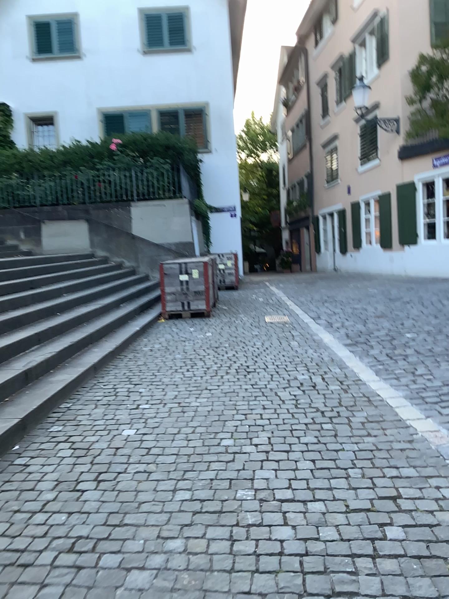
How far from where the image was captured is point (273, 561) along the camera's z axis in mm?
1986

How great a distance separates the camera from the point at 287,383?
4.41 m

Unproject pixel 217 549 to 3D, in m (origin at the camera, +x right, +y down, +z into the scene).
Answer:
(-0.03, 1.07, 2.07)

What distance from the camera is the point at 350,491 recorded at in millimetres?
2482

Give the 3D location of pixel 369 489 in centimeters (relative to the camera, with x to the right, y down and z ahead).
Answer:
(74, 99, 250)

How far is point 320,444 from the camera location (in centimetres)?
307

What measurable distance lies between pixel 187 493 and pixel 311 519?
0.65 m

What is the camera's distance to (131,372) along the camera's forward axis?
4.91m

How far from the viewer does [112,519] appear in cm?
233

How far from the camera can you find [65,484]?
2.68 m

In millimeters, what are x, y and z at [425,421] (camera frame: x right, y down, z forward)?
(1364, 865, 3342)

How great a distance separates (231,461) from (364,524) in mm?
912

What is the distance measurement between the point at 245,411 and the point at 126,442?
0.95 metres

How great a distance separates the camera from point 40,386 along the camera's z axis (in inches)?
161

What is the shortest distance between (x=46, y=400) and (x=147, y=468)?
1461mm

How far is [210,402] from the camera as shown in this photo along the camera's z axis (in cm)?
399
